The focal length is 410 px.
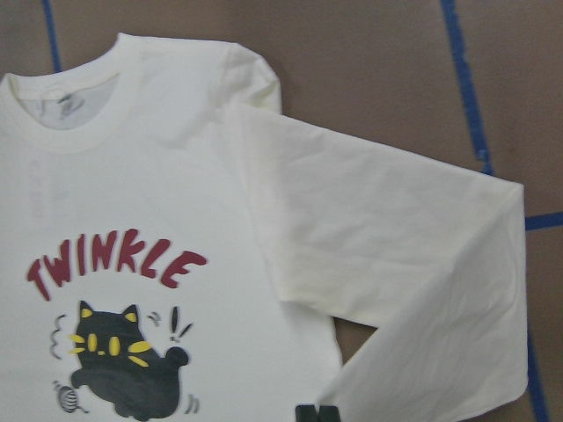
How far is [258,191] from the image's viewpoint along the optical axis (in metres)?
0.377

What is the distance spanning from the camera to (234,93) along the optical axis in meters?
0.379

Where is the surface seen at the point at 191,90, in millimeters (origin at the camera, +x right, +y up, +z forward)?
(-89, 116, 396)

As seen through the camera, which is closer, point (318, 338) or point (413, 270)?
point (413, 270)

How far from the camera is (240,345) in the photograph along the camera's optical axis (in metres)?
0.384

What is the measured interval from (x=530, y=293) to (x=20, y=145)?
539 millimetres

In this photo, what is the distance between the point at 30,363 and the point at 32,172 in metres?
0.225

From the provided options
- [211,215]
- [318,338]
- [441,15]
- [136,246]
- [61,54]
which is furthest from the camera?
[61,54]

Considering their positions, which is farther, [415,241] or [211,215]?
[211,215]

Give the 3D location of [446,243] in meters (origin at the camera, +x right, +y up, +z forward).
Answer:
(0.130, -0.027, 0.324)

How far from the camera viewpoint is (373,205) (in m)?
0.342

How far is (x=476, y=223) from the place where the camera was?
31.6cm

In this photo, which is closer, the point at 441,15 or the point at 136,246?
the point at 441,15

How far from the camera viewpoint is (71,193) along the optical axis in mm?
450

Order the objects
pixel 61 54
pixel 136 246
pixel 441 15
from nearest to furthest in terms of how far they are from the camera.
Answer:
pixel 441 15
pixel 136 246
pixel 61 54

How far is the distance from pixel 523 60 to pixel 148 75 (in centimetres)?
33.5

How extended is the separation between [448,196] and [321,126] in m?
0.121

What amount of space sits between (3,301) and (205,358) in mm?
278

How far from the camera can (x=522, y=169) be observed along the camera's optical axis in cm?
30.6

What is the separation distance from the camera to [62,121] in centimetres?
45.2

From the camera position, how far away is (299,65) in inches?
14.22

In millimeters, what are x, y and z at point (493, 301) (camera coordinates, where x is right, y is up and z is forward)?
(148, -64, 286)

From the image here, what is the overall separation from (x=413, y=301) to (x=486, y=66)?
19.5 centimetres
